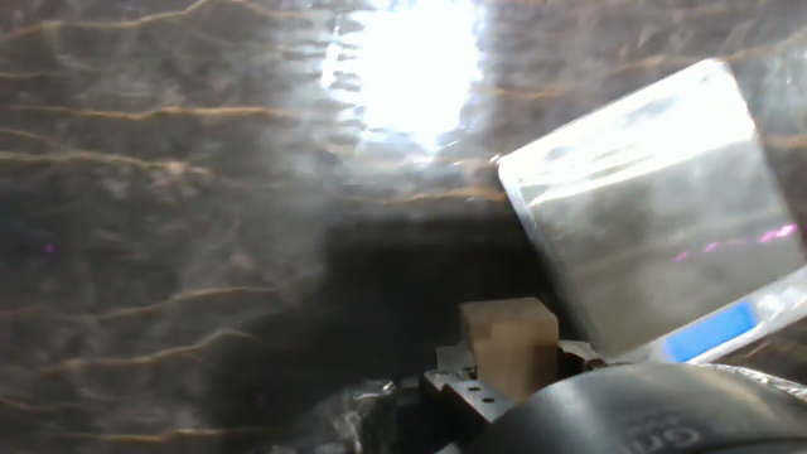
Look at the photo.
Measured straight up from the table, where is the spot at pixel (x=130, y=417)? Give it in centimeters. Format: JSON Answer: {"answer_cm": 0.0}
